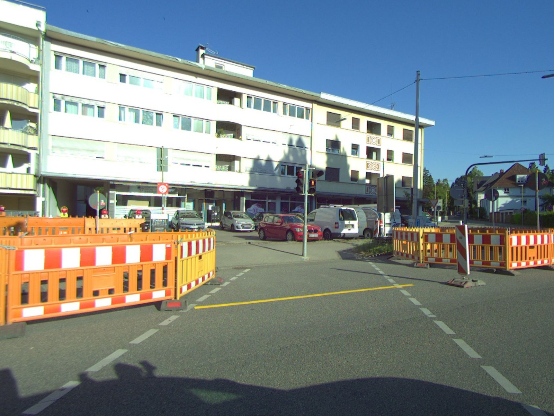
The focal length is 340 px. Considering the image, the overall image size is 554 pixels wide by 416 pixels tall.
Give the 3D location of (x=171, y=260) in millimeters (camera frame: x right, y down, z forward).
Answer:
(-1672, 800, 5348)

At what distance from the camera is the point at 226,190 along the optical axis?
31015 millimetres

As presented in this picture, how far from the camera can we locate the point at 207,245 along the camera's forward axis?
7.25m

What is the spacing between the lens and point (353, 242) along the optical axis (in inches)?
648

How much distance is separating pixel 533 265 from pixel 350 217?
28.9 feet

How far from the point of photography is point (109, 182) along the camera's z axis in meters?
24.6

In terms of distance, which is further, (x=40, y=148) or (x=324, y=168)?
(x=324, y=168)

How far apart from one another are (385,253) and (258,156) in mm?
20404

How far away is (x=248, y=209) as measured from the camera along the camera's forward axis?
30.5m

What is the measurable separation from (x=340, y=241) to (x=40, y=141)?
20475mm

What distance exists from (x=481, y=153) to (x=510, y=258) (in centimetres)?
3649

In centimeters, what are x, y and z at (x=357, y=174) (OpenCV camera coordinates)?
(885, -348, 3761)

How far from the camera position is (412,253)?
1077 centimetres

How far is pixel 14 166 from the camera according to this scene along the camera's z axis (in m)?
22.6

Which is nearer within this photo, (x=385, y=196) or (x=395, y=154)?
(x=385, y=196)

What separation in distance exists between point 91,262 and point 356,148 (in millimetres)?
35568

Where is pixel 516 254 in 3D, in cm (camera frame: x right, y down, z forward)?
(653, 123, 943)

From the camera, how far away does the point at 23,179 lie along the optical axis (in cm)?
2129

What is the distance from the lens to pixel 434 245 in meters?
15.7

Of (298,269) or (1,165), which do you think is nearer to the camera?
(298,269)

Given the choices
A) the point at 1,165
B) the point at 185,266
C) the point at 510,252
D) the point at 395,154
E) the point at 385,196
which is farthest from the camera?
the point at 395,154

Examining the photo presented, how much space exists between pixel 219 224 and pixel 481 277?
77.3ft

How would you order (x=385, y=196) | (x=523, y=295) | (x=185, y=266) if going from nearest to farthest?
1. (x=185, y=266)
2. (x=523, y=295)
3. (x=385, y=196)
